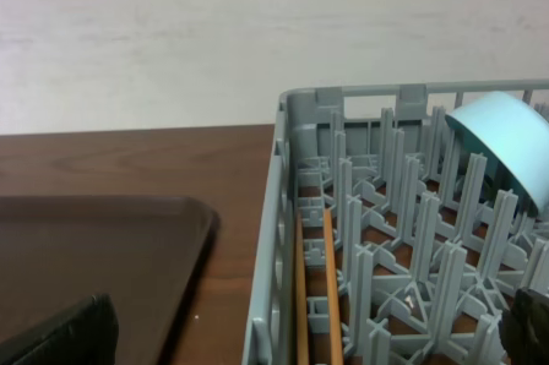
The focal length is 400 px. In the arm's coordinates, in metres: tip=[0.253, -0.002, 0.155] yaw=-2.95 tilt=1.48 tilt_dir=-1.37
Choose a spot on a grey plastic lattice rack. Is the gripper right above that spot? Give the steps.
Grey plastic lattice rack: pixel (363, 168)
Going straight down, the gripper lands: below the image
Offset right in the image: about 0.056 m
Offset up in the image: about 0.343 m
Image right, in the arm's axes = (cos(yaw), sin(yaw)) = (cos(-2.95), sin(-2.95)) = (-0.982, -0.190)
Image up, in the arm's axes = (-sin(yaw), cos(yaw)) = (0.190, -0.982)
Move = offset right * image right + offset up * image up = 0.056 * (-0.982, -0.190) + 0.343 * (0.190, -0.982) = (0.010, -0.347) m
Goal = tip + move = (0.253, -0.002) + (0.010, -0.347) = (0.263, -0.349) m
Distance to move = sqrt(0.010^2 + (-0.347)^2) = 0.347 m
Lined up (within 0.02 m)? 0.347 >= 0.02, so no
